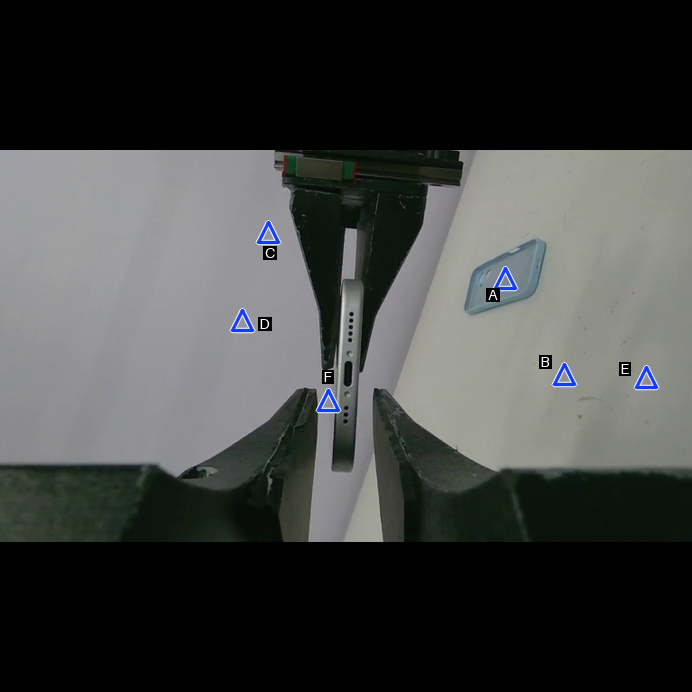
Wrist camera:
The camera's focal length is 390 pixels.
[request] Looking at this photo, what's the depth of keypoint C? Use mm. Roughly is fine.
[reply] 695 millimeters
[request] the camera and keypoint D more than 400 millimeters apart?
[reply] yes
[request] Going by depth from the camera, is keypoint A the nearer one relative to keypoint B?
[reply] no
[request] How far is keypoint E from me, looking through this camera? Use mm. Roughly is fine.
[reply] 291 millimeters
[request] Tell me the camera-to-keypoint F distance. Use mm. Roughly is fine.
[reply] 745 millimeters
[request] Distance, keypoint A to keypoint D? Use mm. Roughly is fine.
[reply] 439 millimeters
